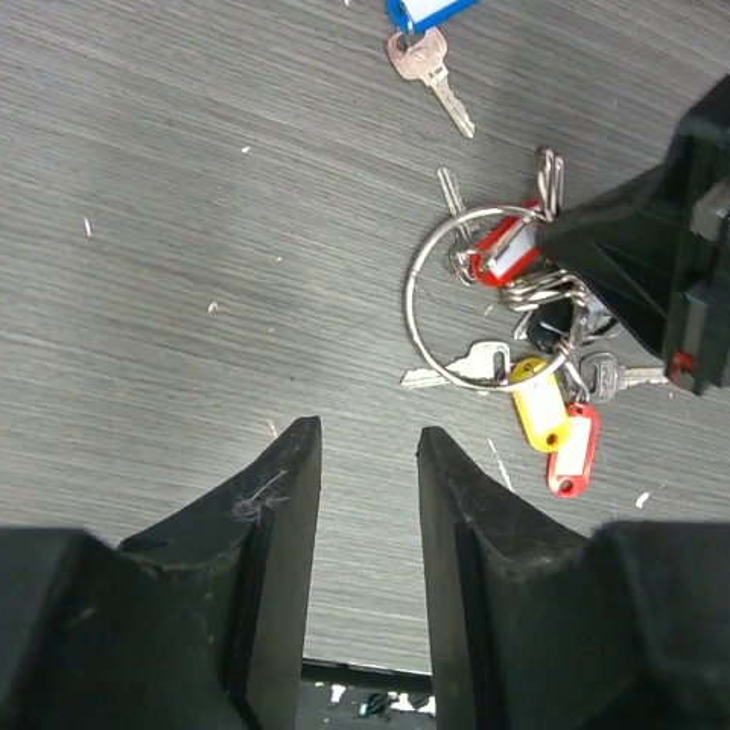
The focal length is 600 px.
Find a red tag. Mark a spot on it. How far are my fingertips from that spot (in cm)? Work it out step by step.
Where the fingertips would meet: pixel (367, 435), depth ≈ 14.9 cm
Red tag: pixel (569, 464), depth ≈ 29.4 cm
Ahead = object depth - fingertip depth = 29.4 - 14.9 = 14.5 cm
Right of the fingertips ≈ 9.8 cm
Down from the fingertips ≈ 3.1 cm
Total distance = √(ahead² + right² + down²) = √(14.5² + 9.8² + 3.1²) = 17.8 cm
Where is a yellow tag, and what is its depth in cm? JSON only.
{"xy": [539, 402], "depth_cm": 28.3}
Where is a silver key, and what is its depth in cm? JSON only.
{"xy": [422, 61], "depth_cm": 24.8}
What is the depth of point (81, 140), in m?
0.228
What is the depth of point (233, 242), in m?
0.247
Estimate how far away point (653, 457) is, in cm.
30.9
